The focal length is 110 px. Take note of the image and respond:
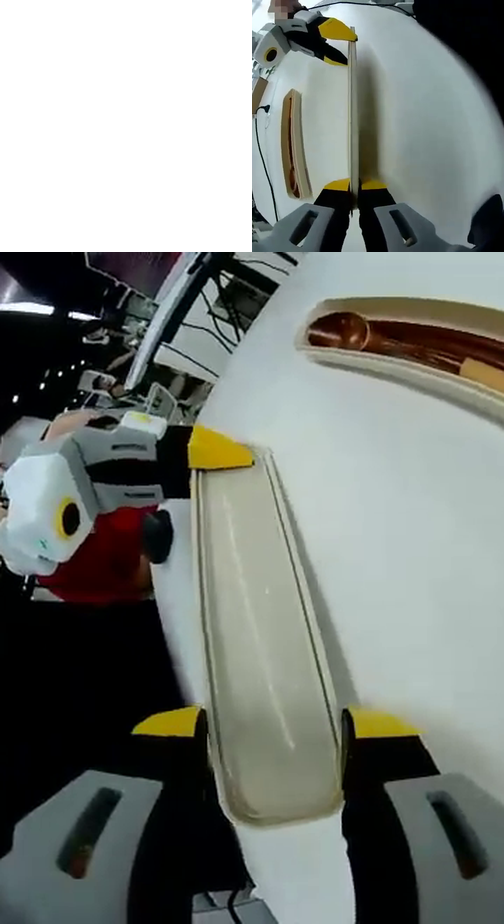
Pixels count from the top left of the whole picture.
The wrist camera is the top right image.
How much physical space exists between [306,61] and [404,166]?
373 millimetres

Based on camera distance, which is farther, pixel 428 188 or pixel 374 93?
pixel 374 93

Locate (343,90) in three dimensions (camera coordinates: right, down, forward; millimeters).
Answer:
(-54, -57, 166)

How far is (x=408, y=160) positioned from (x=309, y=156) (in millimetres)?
154

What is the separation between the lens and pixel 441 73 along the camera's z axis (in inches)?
4.89

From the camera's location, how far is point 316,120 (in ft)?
0.555

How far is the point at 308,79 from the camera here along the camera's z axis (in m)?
0.214

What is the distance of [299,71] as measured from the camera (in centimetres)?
25.2

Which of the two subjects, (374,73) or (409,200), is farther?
(374,73)

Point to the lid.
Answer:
(351, 115)

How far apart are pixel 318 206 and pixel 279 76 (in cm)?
61.6

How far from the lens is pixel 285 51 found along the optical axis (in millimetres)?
111

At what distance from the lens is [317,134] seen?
0.527 feet

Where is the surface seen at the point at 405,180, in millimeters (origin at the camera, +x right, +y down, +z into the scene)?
(32, 60, 110)

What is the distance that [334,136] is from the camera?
0.150 metres

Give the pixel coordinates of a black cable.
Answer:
[260, 152]

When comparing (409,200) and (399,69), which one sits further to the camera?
(399,69)

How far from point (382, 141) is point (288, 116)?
0.716ft

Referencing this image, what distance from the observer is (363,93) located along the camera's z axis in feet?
0.499
